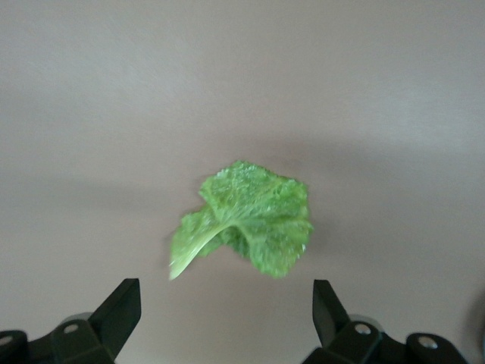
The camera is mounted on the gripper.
the lettuce at x=250, y=224 ahead of fingertips along the gripper's pointing direction = 0.152 metres.
sideways move to the lettuce at x=250, y=224 = 0.017 metres right.
the lettuce at x=250, y=224 vertical offset from gripper line, end-effector frame = 0.008 metres up.
